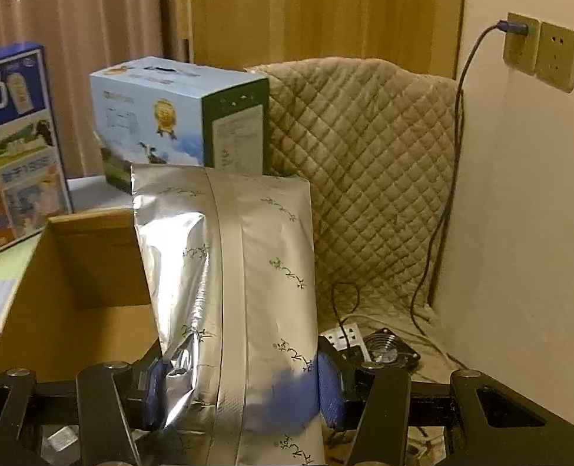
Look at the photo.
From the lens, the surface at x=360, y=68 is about 72 centimeters away.
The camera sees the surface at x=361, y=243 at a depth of 86 centimeters.
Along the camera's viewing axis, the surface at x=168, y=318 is 12 centimeters out.
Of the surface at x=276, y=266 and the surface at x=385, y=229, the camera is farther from the surface at x=385, y=229.
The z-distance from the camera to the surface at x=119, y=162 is 68 centimeters.
